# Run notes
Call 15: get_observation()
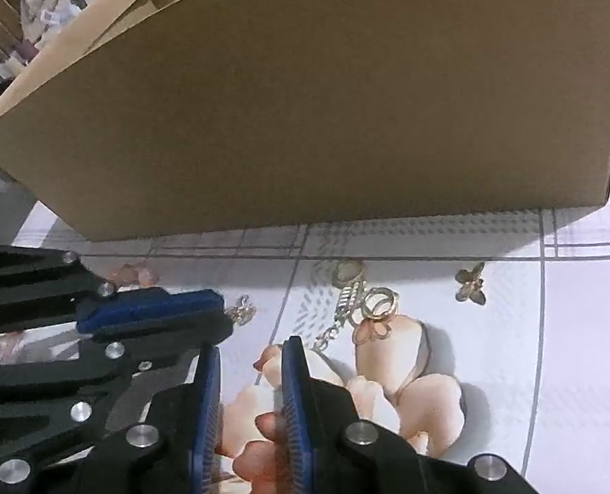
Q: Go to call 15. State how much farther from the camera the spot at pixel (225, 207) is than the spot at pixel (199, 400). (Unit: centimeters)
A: 10.2 centimetres.
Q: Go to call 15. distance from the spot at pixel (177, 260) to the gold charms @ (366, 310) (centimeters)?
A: 11.1 centimetres.
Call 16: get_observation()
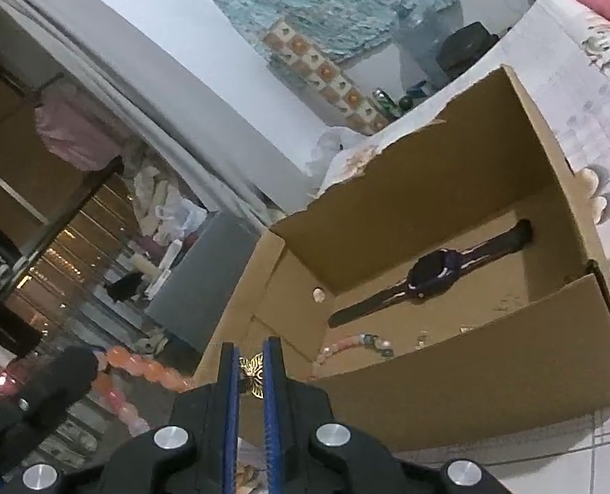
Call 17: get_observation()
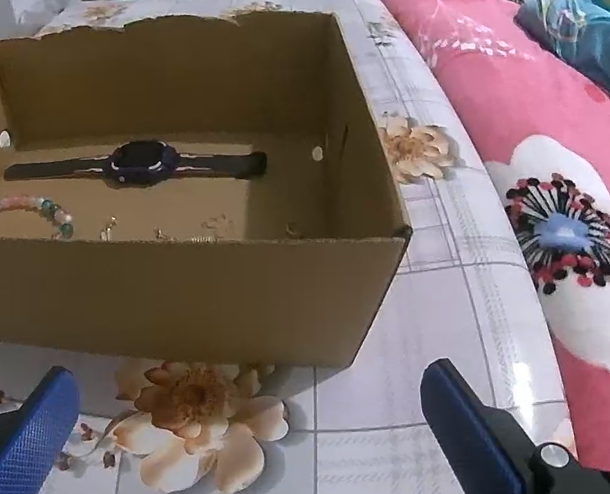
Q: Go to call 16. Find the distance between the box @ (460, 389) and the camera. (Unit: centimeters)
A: 19.1 centimetres.
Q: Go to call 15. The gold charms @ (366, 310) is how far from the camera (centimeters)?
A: 15.1 centimetres.
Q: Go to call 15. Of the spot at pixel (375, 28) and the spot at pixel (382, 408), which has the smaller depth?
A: The spot at pixel (375, 28).
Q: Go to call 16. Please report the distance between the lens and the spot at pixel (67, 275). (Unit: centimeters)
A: 246.1 centimetres.
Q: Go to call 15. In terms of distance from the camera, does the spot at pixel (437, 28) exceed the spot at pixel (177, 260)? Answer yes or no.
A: No.
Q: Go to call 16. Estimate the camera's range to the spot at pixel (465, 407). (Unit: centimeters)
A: 20.3 centimetres.
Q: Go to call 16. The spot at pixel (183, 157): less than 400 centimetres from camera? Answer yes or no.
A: Yes.
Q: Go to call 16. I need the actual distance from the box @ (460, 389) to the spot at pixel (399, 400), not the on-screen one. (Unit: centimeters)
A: 3.4 centimetres.
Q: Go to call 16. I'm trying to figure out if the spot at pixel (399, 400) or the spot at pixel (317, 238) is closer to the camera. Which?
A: The spot at pixel (399, 400).
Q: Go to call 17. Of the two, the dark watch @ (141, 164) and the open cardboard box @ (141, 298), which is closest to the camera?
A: The open cardboard box.
